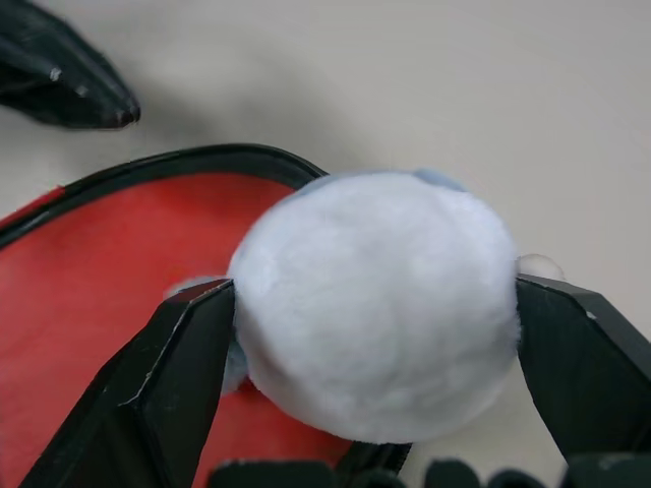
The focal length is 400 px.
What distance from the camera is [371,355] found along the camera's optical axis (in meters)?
0.08

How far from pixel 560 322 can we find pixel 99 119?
0.13m

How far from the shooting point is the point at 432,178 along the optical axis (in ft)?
0.31

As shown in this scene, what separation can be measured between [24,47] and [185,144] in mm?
101

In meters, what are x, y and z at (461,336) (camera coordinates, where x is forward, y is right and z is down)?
(0.083, 0.029, 0.019)

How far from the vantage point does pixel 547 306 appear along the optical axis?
79 millimetres

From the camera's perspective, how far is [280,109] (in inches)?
8.88

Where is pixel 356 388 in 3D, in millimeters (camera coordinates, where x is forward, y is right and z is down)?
(84, 8, 30)

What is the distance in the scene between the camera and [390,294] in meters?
0.08

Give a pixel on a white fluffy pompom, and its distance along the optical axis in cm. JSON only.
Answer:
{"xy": [376, 306], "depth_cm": 8.1}

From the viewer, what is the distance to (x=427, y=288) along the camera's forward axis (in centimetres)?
8.1

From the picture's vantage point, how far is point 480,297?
83mm

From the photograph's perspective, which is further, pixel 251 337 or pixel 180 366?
pixel 251 337

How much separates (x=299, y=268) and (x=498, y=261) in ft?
0.14

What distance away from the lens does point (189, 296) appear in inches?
3.17

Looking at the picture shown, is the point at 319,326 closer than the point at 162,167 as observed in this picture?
Yes

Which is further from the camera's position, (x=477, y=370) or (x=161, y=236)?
(x=161, y=236)
